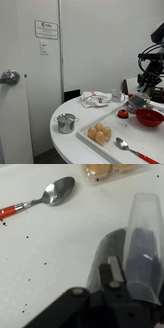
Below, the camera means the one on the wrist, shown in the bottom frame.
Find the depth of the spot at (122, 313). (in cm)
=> 9.8 centimetres
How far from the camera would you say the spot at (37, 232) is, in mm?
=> 406 millimetres
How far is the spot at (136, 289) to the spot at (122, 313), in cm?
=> 5.7 centimetres
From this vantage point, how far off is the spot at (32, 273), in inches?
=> 15.2 inches
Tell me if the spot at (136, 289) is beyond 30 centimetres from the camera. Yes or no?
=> No
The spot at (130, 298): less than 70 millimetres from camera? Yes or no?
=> No
